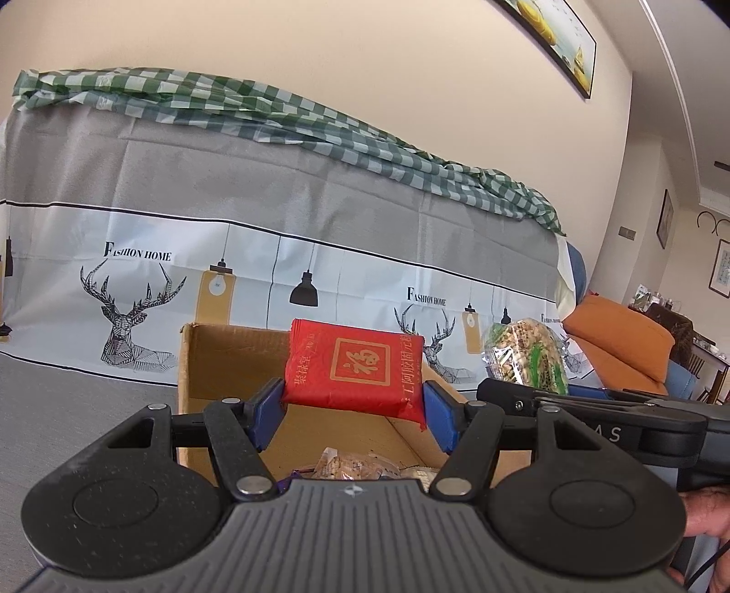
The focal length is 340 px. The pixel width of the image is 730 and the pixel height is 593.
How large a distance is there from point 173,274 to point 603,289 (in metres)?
3.120

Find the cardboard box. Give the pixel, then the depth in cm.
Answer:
(237,364), 36.9 cm

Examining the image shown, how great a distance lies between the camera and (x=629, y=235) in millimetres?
2176

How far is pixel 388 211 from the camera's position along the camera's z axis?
712mm

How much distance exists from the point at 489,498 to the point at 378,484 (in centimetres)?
2.3

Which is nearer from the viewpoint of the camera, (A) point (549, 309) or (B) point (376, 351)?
(B) point (376, 351)

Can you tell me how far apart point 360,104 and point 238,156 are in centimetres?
39.7

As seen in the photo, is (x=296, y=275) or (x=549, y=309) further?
(x=549, y=309)

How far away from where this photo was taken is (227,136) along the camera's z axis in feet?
1.698

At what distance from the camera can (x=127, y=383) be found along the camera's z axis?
0.369 m

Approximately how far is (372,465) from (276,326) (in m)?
0.368

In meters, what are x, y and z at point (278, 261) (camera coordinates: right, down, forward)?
(-0.139, -0.079, 0.599)

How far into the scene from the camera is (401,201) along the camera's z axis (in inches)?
28.68

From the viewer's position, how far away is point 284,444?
350 mm

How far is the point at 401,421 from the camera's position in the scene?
0.432 m

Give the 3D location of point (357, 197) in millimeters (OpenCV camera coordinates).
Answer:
(4, -219, 669)

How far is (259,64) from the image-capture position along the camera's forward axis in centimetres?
61.6

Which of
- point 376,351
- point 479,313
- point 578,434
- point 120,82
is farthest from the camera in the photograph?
point 479,313
